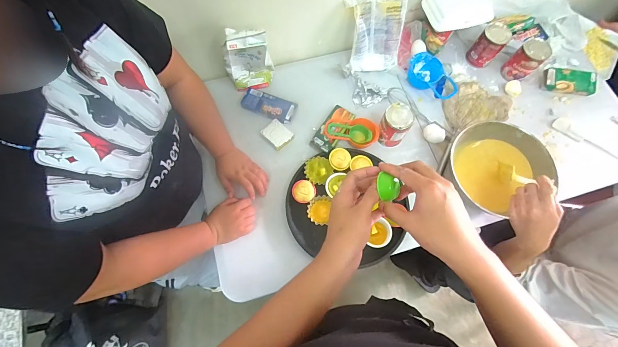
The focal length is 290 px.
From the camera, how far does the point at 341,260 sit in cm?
33.4

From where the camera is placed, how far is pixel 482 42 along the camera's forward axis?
77.3cm

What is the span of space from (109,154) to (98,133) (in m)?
0.030

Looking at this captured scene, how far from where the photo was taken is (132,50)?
417 millimetres

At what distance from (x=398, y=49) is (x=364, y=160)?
0.336 meters

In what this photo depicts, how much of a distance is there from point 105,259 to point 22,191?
136 millimetres

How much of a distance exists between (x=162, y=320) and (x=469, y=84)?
1308mm

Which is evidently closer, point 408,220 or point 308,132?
point 408,220

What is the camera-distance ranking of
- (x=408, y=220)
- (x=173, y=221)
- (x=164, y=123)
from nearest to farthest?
(x=408, y=220) < (x=164, y=123) < (x=173, y=221)

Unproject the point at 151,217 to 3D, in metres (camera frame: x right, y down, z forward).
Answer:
(-0.276, 0.076, 0.512)

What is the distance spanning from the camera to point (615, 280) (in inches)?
22.33

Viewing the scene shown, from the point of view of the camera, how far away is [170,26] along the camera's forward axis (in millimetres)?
627

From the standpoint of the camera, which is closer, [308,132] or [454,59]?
[308,132]

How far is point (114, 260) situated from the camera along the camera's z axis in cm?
44.2

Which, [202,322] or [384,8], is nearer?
[384,8]

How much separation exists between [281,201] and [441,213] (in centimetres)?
42.6

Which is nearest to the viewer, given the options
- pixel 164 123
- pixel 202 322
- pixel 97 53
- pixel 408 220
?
pixel 408 220

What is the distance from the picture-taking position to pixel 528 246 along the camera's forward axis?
58.8cm

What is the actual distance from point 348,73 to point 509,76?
44.4cm

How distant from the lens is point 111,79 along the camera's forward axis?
0.387m

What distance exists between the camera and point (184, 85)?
21.52 inches

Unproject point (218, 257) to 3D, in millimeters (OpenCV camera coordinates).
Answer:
(-207, 191, 668)

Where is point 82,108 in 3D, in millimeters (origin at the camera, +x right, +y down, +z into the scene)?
(-287, -82, 371)
